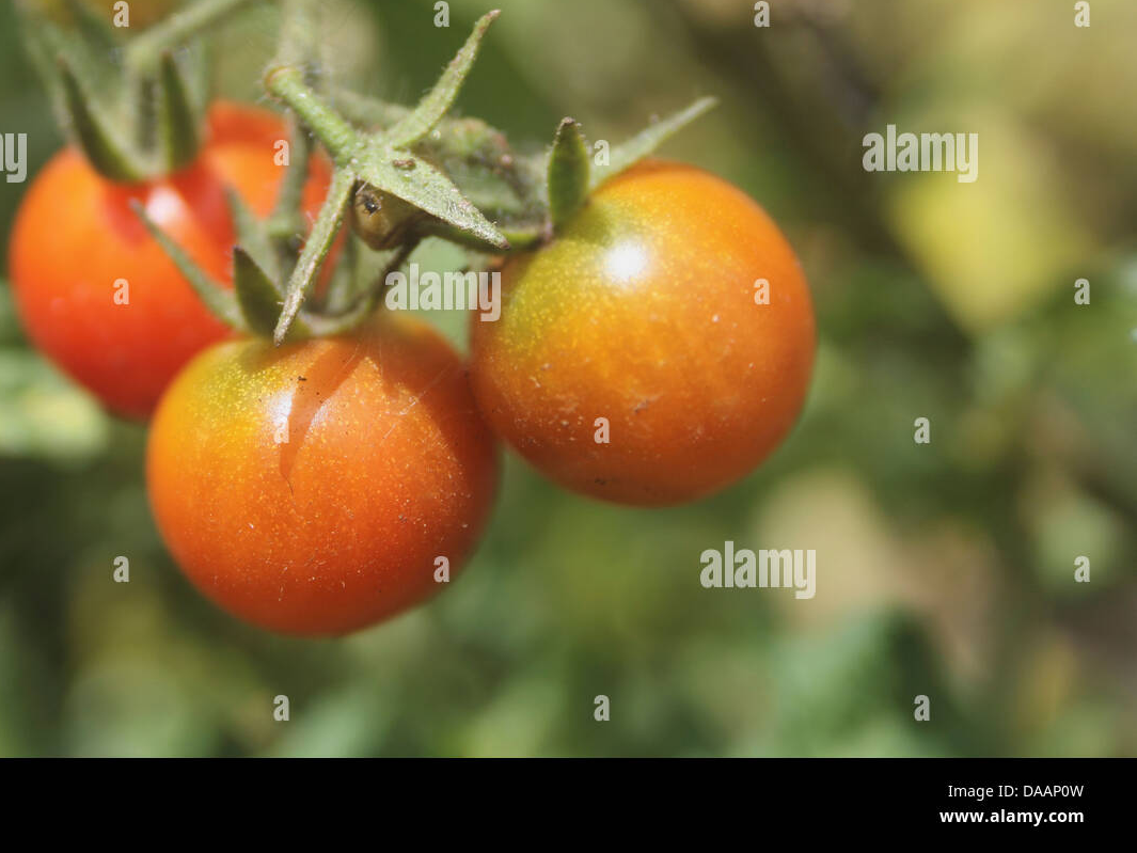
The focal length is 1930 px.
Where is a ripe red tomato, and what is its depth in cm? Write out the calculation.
Pixel: (321, 475)
Edges: (155, 511), (490, 437)
Span in the image = √((490 − 155)² + (511 − 437)²) = 343 px
True span ≈ 2.8 cm
Depth = focal length × true span / span in the image = 1930 × 2.8 / 343 = 15.8 cm
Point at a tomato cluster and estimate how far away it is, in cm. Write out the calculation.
Pixel: (393, 398)
Edges: (72, 376), (809, 370)
Span in the image = √((809 − 72)² + (376 − 370)²) = 737 px
True span ≈ 6.0 cm
Depth = focal length × true span / span in the image = 1930 × 6.0 / 737 = 15.7 cm
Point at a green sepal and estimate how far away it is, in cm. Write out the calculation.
Pixel: (316, 249)
Edges: (275, 344), (349, 172)
Span in the image = √((349 − 275)² + (344 − 172)²) = 187 px
True span ≈ 1.4 cm
Depth = focal length × true span / span in the image = 1930 × 1.4 / 187 = 14.4 cm
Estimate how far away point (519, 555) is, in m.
0.262
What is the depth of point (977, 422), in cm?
24.2
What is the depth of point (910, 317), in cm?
23.8
